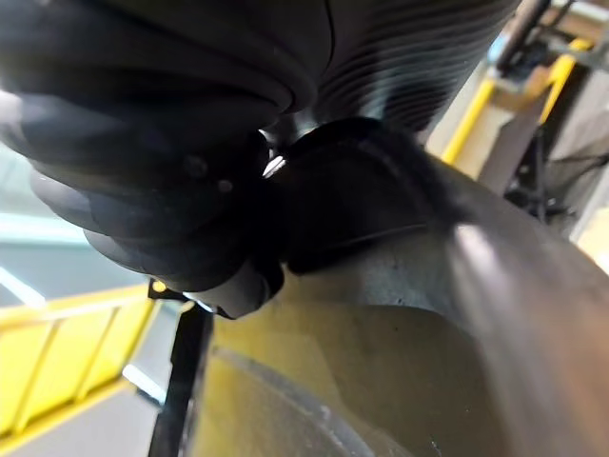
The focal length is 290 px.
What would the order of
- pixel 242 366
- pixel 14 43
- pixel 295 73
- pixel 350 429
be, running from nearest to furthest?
pixel 14 43, pixel 295 73, pixel 350 429, pixel 242 366

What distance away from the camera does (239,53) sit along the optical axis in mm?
47

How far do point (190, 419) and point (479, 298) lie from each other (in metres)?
0.18

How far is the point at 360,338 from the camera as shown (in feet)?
0.27

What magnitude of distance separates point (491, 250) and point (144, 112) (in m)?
0.07

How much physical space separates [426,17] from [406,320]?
0.07 meters

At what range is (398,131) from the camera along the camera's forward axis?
8.2cm

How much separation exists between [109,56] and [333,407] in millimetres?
99

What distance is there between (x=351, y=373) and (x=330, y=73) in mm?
80

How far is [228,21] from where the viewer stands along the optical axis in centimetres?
4.3

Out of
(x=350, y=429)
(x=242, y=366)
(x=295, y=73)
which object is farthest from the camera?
(x=242, y=366)

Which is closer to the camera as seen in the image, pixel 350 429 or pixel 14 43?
pixel 14 43

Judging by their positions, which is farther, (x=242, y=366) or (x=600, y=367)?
(x=242, y=366)

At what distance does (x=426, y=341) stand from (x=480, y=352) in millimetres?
11

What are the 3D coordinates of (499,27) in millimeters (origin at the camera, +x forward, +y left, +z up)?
(61, -43, 46)

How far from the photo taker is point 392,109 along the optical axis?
8.5cm

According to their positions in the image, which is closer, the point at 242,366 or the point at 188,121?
the point at 188,121

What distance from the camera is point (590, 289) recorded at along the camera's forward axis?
0.06 m

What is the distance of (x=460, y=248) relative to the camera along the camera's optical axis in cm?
6.5

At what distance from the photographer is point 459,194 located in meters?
0.07

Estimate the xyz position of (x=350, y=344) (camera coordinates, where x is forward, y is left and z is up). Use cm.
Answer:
(8.5, -1.5, -3.1)

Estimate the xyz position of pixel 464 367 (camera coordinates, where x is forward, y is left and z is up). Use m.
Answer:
(0.063, -0.036, -0.028)

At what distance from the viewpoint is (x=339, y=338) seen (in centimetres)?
8.8
